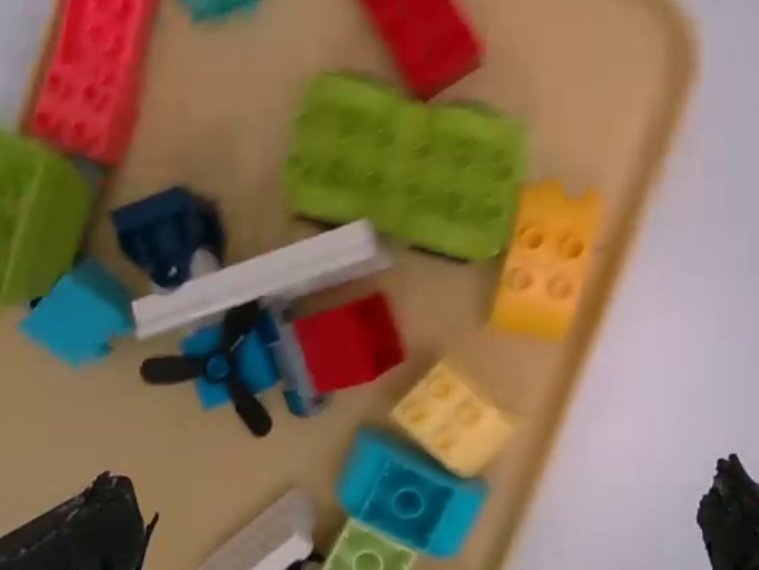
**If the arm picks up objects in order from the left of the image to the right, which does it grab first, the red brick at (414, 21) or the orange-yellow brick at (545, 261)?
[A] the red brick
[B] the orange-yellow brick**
[A] the red brick

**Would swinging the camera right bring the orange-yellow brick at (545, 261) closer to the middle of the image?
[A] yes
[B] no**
[A] yes

